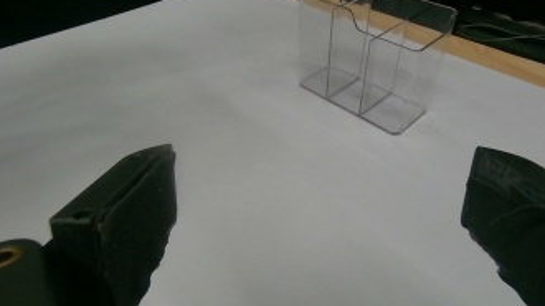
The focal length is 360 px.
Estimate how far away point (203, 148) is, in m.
0.324
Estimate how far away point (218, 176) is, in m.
0.299
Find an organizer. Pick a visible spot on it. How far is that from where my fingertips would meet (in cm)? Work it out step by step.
Where the fingertips would meet: at (311, 176), depth ~ 11.2 cm
Organizer: at (387, 78), depth ~ 30.3 cm
Forward = object depth - fingertip depth = 30.3 - 11.2 = 19.1 cm
Right of the fingertips ~ 7.9 cm
Down from the fingertips ~ -6.8 cm
Distance = sqrt(forward**2 + right**2 + down**2) = sqrt(19.1**2 + 7.9**2 + (-6.8)**2) = 21.8 cm
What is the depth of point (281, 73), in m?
0.415
